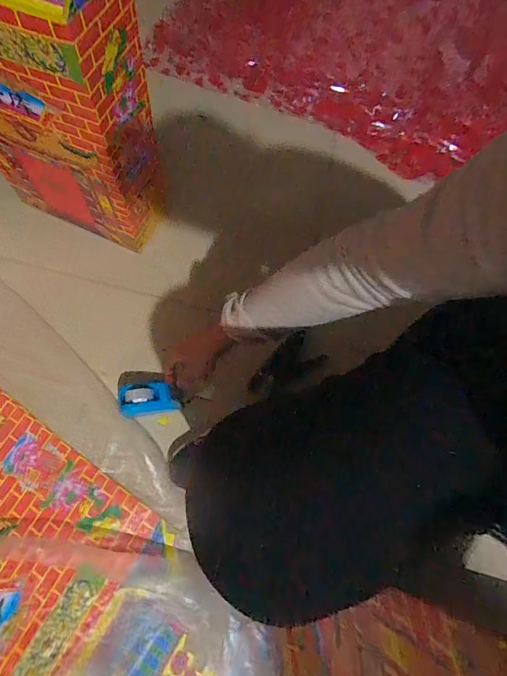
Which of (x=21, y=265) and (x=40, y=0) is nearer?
(x=40, y=0)

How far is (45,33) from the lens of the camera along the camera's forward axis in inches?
13.58

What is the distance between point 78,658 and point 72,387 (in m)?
0.40

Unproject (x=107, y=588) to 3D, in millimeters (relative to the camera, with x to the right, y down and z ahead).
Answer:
(-238, 384, 640)

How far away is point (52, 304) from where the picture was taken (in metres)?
0.75

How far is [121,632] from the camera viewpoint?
24.61 inches

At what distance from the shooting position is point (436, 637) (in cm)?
29.6

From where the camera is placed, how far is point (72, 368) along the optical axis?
0.72 m

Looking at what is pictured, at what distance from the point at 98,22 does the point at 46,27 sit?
0.06 meters

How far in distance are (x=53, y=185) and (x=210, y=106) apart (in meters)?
0.50

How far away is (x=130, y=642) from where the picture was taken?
624 mm

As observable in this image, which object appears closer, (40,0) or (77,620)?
(40,0)

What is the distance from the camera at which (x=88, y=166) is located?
554 mm

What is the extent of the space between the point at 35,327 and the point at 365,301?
630 mm

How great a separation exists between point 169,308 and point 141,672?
56.7 centimetres

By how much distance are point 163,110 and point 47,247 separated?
0.46 metres

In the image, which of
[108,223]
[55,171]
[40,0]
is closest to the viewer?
[40,0]

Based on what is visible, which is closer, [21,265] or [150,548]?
[150,548]

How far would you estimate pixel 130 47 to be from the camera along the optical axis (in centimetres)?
44.7

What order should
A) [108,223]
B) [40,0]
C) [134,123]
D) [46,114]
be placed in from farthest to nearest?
[108,223] → [134,123] → [46,114] → [40,0]

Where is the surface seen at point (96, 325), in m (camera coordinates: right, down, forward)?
(-0.323, -0.034, 0.752)

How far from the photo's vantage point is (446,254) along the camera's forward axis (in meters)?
0.31

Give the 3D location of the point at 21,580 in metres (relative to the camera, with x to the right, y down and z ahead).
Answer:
(-0.378, 0.378, 0.624)
